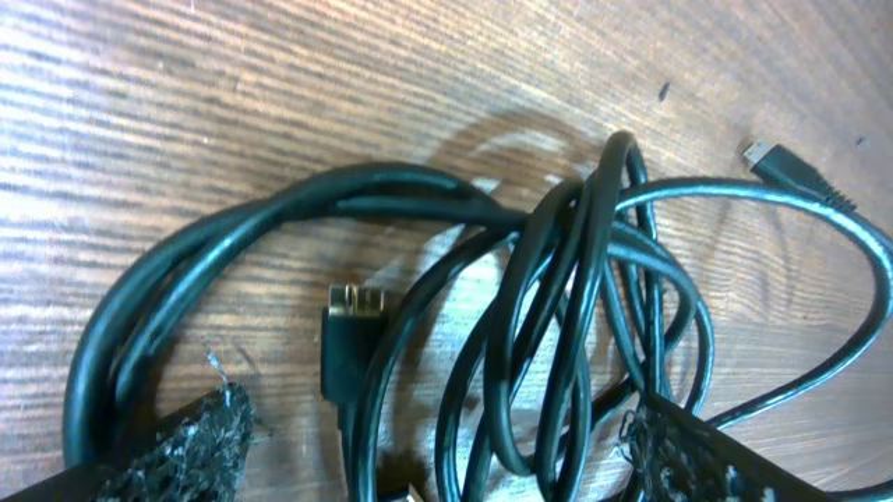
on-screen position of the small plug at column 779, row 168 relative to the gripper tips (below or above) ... above
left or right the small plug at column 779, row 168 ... right
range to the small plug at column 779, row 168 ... 7.3 inches
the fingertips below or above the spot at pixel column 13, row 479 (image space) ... above
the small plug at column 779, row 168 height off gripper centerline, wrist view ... 0.9 inches up
